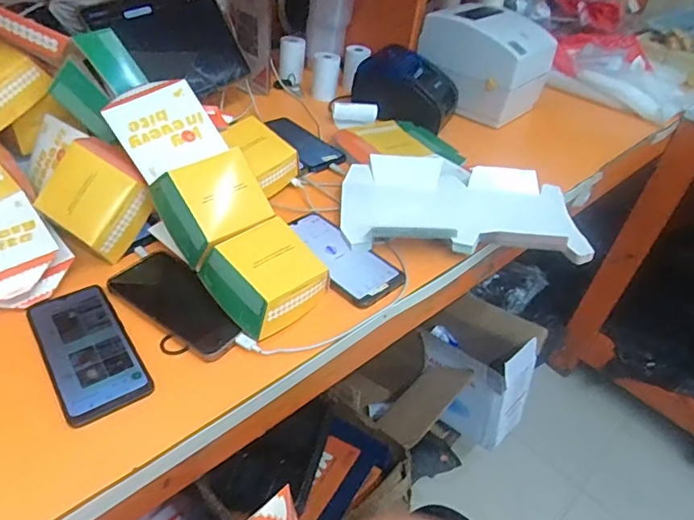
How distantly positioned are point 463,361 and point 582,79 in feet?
2.338

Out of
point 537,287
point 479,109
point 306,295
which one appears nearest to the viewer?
point 306,295

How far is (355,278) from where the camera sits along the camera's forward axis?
1.969 feet

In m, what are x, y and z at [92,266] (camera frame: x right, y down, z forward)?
(-0.287, 0.008, 0.577)

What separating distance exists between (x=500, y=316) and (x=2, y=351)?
36.01 inches

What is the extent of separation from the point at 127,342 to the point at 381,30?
2.667 ft

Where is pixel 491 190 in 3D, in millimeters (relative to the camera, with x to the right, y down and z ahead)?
(209, -100, 739)

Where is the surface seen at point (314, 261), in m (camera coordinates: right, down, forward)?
(-0.035, 0.001, 0.561)

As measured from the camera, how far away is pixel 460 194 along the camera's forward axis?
29.68 inches

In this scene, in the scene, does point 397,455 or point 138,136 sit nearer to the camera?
point 138,136

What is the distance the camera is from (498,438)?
1144 mm

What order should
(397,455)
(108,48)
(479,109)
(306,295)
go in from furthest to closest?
(479,109) > (397,455) > (108,48) > (306,295)

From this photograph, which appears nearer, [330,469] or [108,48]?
[108,48]

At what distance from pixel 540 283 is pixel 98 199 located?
1.173 m

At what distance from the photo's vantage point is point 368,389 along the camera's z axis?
4.148ft

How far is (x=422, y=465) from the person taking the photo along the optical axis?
1184 mm

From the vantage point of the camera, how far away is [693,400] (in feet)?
4.427

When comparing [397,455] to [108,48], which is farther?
[397,455]

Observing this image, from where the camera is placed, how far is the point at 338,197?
0.720 meters

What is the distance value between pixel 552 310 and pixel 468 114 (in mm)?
697

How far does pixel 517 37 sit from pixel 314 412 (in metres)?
0.774

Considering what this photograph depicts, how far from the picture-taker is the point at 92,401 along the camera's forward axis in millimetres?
443

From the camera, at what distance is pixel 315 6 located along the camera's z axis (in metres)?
1.002
